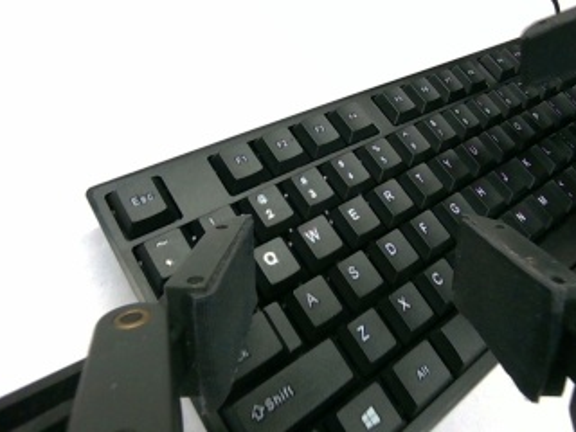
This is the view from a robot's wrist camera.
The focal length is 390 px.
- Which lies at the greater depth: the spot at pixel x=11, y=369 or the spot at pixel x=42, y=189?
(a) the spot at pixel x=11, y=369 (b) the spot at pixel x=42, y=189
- b
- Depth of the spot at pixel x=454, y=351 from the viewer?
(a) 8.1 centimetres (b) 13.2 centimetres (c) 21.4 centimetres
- b
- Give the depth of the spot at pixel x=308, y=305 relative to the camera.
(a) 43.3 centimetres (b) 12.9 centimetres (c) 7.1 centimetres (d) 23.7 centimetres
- b
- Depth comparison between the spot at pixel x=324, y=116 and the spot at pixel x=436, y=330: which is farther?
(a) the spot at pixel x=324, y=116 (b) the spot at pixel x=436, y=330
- a
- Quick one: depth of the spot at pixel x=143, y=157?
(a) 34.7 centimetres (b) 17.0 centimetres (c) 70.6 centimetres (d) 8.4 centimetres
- b
